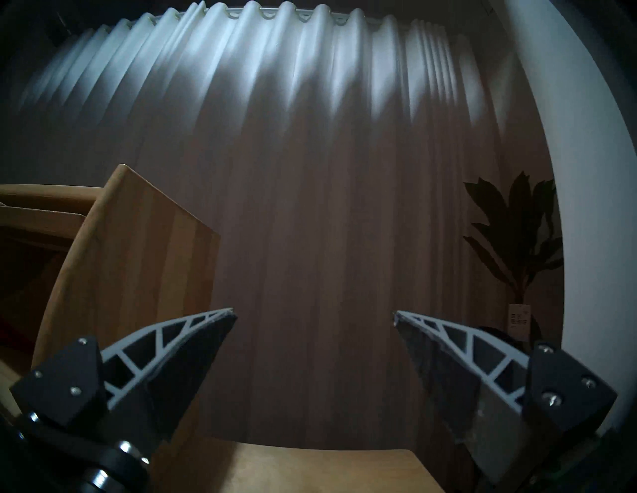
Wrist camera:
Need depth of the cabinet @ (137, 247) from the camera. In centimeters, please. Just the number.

23.1

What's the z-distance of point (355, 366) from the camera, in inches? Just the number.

36.5

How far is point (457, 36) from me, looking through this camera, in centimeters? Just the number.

141.1

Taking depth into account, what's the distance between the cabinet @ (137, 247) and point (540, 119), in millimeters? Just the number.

1659

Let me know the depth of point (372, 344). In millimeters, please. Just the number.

947

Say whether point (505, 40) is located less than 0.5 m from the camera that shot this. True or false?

False

